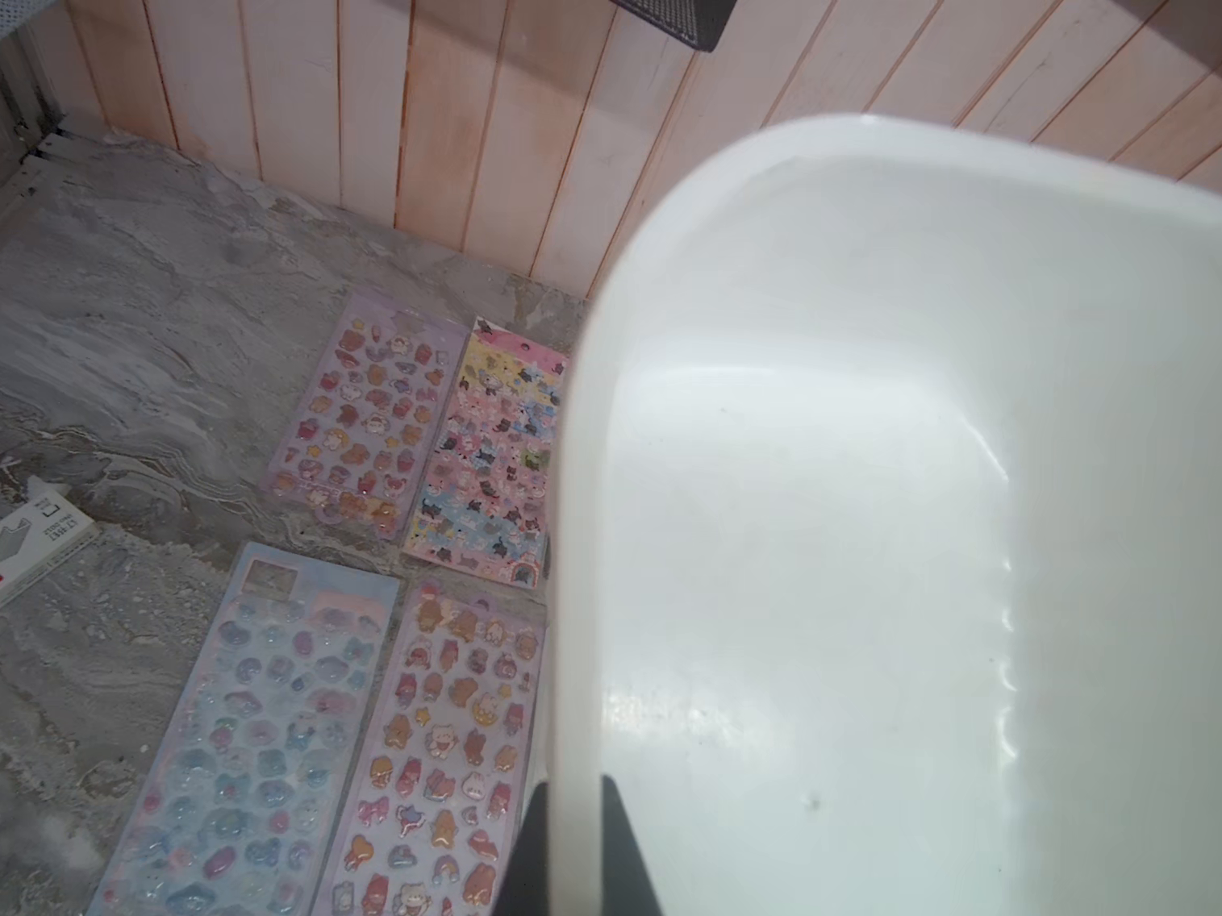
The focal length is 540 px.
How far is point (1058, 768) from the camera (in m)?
0.128
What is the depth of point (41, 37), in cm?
40.4
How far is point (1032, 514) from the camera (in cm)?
13.2
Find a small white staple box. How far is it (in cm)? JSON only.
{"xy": [5, 559], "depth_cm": 28.0}
